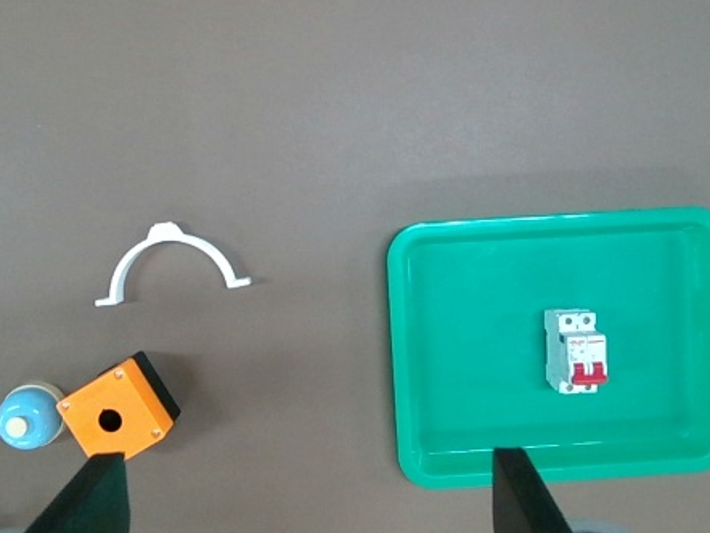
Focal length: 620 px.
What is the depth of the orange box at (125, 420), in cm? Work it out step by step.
Actual size ≈ 7.8 cm
Edges: (98, 378), (144, 450)
Size in the image = √((144 - 98)² + (450 - 378)²) = 85 px
Depth = focal length · actual size / size in the image = 620 · 7.8 / 85 = 56.9 cm
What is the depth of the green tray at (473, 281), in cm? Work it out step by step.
Actual size ≈ 26.3 cm
Edges: (555, 216), (570, 479)
Size in the image = √((570 - 555)² + (479 - 216)²) = 263 px
Depth = focal length · actual size / size in the image = 620 · 26.3 / 263 = 62.0 cm
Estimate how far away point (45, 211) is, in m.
0.61
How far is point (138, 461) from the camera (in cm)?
63.1
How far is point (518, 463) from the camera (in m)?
0.14
